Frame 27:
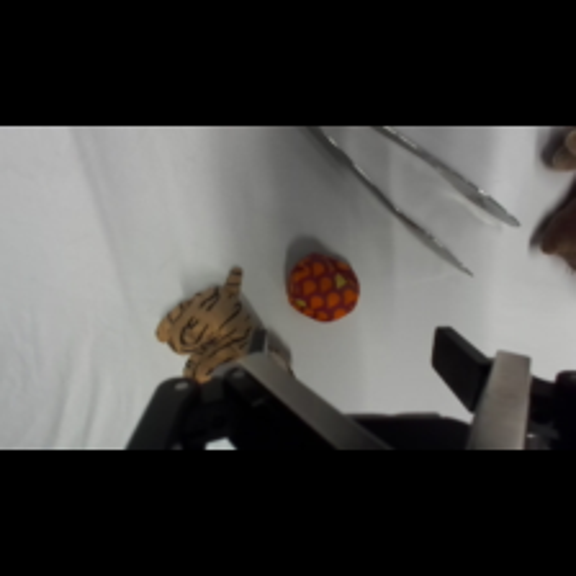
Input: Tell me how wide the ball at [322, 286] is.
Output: around 65 mm
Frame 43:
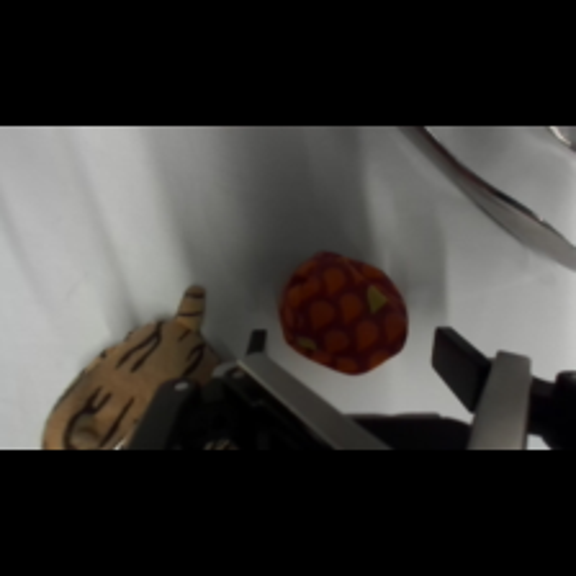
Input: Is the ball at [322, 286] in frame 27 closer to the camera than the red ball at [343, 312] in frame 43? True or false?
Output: false
